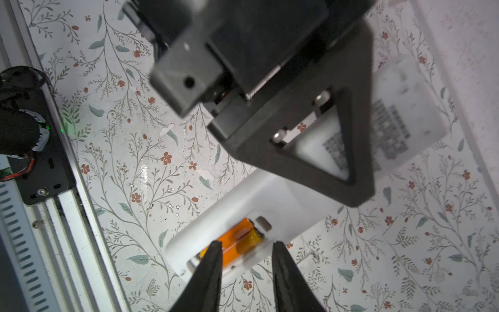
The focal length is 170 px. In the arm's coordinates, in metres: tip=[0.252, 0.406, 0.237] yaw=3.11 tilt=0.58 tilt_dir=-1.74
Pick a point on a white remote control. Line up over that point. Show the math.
White remote control: at (272, 197)
Spot straight below the gripper: (244, 241)
Error right in the image ≈ 0.015 m
Error up in the image ≈ 0.026 m
Image right, in the arm's axes = (cos(yaw), sin(yaw)) = (cos(3.11), sin(3.11)) = (-1.000, 0.032)
Image up, in the arm's axes = (-sin(yaw), cos(yaw)) = (-0.032, -1.000)
Move = error right × image right + error up × image up = 0.015 × (-1.000, 0.032) + 0.026 × (-0.032, -1.000) = (-0.016, -0.026) m
New position = tip + move = (0.252, 0.406) + (-0.016, -0.026) = (0.236, 0.380) m
Distance to move = √((-0.016)² + (-0.026)²) = 0.031 m
Already lined up (within 0.02 m)? 0.031 ≥ 0.02, so no
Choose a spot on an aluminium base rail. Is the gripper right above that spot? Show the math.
Aluminium base rail: at (67, 210)
Spot straight below the gripper: (244, 241)
Error right in the image ≈ -0.270 m
Error up in the image ≈ -0.016 m, after correcting for the viewing angle (in raw pixels, the point is above the landing spot)
Image right, in the arm's axes = (cos(yaw), sin(yaw)) = (cos(3.11), sin(3.11)) = (-1.000, 0.032)
Image up, in the arm's axes = (-sin(yaw), cos(yaw)) = (-0.032, -1.000)
Move = error right × image right + error up × image up = -0.270 × (-1.000, 0.032) + (-0.016) × (-0.032, -1.000) = (0.271, 0.007) m
New position = tip + move = (0.252, 0.406) + (0.271, 0.007) = (0.523, 0.413) m
Distance to move = √(0.271² + 0.007²) = 0.271 m
Lined up (within 0.02 m)? 0.271 ≥ 0.02, so no
